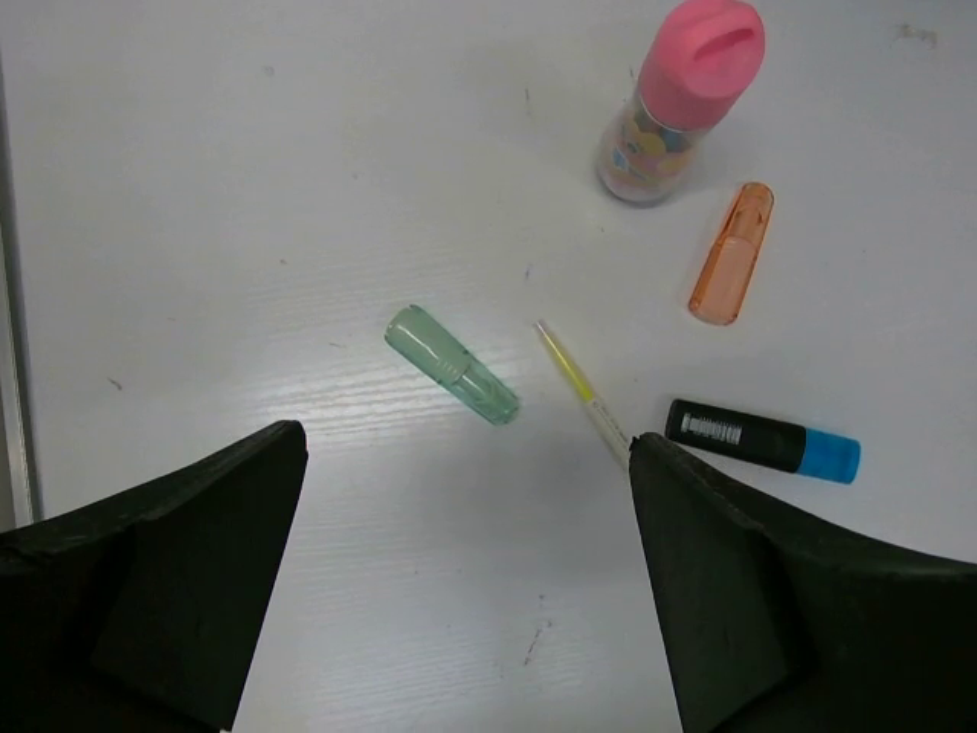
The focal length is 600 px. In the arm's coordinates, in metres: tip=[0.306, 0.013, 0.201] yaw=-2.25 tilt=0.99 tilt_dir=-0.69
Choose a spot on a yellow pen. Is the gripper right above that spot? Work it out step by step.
Yellow pen: pixel (599, 413)
Where the gripper would land: (473, 436)
Error right in the picture ≈ 0.071 m
Error up in the picture ≈ 0.014 m
Picture right, in the arm's axes = (cos(yaw), sin(yaw)) = (cos(-2.25), sin(-2.25)) = (-0.628, -0.778)
Picture up, in the arm's axes = (-sin(yaw), cos(yaw)) = (0.778, -0.628)
Move = error right × picture right + error up × picture up = 0.071 × (-0.628, -0.778) + 0.014 × (0.778, -0.628) = (-0.034, -0.064) m
Goal = tip + move = (0.306, 0.013) + (-0.034, -0.064) = (0.272, -0.051) m
Length of the move = √((-0.034)² + (-0.064)²) = 0.072 m
Lined up (within 0.02 m)? 0.072 ≥ 0.02, so no
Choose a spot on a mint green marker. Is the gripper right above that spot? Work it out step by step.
Mint green marker: pixel (415, 335)
Where the gripper would land: (473, 436)
Error right in the picture ≈ -0.032 m
Error up in the picture ≈ 0.055 m
Picture right, in the arm's axes = (cos(yaw), sin(yaw)) = (cos(-2.25), sin(-2.25)) = (-0.628, -0.778)
Picture up, in the arm's axes = (-sin(yaw), cos(yaw)) = (0.778, -0.628)
Move = error right × picture right + error up × picture up = -0.032 × (-0.628, -0.778) + 0.055 × (0.778, -0.628) = (0.063, -0.010) m
Goal = tip + move = (0.306, 0.013) + (0.063, -0.010) = (0.369, 0.003) m
Length of the move = √(0.063² + (-0.010)²) = 0.064 m
Lined up (within 0.02 m)? 0.064 ≥ 0.02, so no
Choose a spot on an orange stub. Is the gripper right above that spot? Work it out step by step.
Orange stub: pixel (727, 271)
Where the gripper would land: (473, 436)
Error right in the picture ≈ 0.143 m
Error up in the picture ≈ 0.094 m
Picture right, in the arm's axes = (cos(yaw), sin(yaw)) = (cos(-2.25), sin(-2.25)) = (-0.628, -0.778)
Picture up, in the arm's axes = (-sin(yaw), cos(yaw)) = (0.778, -0.628)
Move = error right × picture right + error up × picture up = 0.143 × (-0.628, -0.778) + 0.094 × (0.778, -0.628) = (-0.017, -0.170) m
Goal = tip + move = (0.306, 0.013) + (-0.017, -0.170) = (0.289, -0.157) m
Length of the move = √((-0.017)² + (-0.170)²) = 0.171 m
Lined up (within 0.02 m)? 0.171 ≥ 0.02, so no
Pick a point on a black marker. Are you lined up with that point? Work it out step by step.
Black marker: pixel (785, 446)
Where the gripper would land: (473, 436)
Error right in the picture ≈ 0.171 m
Error up in the picture ≈ -0.005 m
Picture right, in the arm's axes = (cos(yaw), sin(yaw)) = (cos(-2.25), sin(-2.25)) = (-0.628, -0.778)
Picture up, in the arm's axes = (-sin(yaw), cos(yaw)) = (0.778, -0.628)
Move = error right × picture right + error up × picture up = 0.171 × (-0.628, -0.778) + (-0.005) × (0.778, -0.628) = (-0.111, -0.130) m
Goal = tip + move = (0.306, 0.013) + (-0.111, -0.130) = (0.195, -0.117) m
Length of the move = √((-0.111)² + (-0.130)²) = 0.171 m
Lined up (within 0.02 m)? 0.171 ≥ 0.02, so no
